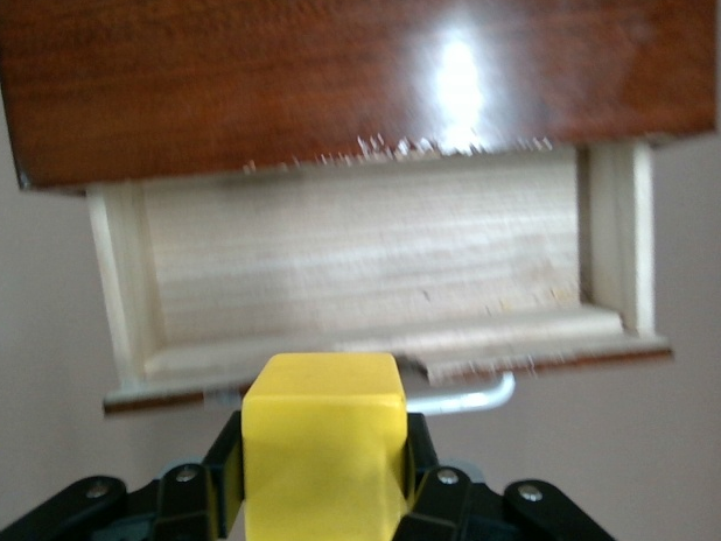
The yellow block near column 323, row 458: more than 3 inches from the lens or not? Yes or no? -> yes
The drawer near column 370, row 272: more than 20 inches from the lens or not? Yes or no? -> no
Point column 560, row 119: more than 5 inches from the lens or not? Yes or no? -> yes
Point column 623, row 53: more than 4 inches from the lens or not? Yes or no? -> yes
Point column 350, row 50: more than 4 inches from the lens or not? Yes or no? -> yes
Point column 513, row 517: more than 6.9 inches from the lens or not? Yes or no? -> no
